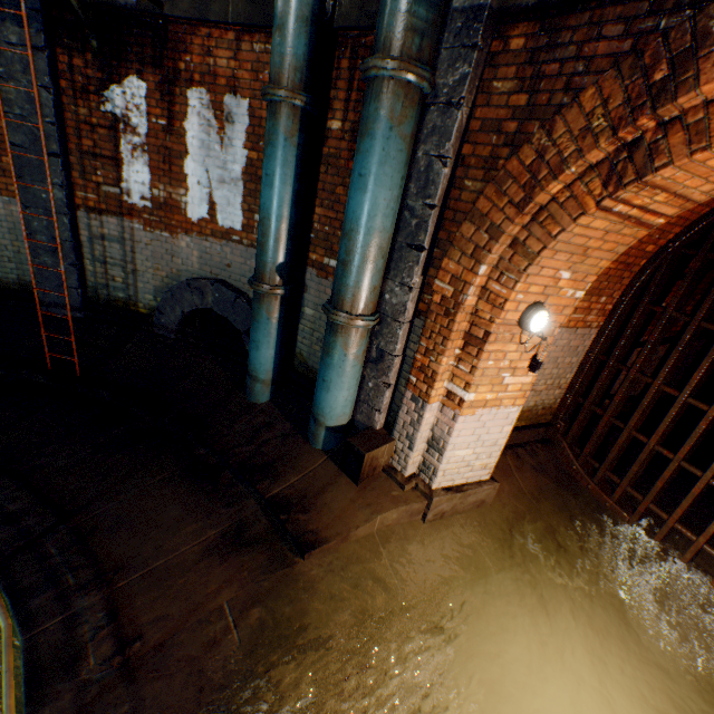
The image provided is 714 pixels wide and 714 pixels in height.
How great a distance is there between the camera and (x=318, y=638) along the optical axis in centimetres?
293

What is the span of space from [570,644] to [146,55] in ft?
26.8

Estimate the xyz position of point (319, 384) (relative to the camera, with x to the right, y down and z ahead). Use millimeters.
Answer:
(-444, 325, 4242)

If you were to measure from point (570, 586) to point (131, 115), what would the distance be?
8.04 metres

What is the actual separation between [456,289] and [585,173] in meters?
1.24

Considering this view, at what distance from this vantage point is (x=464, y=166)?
3.20 m

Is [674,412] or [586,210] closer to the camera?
[586,210]

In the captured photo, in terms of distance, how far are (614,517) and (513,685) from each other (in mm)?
2981

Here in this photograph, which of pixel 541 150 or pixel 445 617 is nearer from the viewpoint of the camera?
pixel 541 150

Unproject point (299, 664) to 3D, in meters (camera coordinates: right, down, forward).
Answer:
(-0.46, 2.46, 2.85)

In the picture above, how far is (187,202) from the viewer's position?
5160mm

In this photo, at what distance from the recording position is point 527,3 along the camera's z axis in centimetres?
257

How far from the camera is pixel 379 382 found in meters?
4.12

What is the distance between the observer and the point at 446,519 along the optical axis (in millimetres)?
4230

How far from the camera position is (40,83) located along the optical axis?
182 inches

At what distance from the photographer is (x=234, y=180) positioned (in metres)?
4.81

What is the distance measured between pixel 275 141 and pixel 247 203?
4.19ft

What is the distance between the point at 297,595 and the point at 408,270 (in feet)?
10.5

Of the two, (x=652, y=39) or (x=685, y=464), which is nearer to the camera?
(x=652, y=39)

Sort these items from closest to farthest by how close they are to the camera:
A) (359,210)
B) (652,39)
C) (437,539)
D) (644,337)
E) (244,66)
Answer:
(652,39) → (359,210) → (437,539) → (244,66) → (644,337)

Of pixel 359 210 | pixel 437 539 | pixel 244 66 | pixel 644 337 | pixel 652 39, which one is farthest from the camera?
pixel 644 337

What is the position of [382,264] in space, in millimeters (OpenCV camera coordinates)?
(254, -933, 3617)

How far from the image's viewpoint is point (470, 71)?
2.85 m
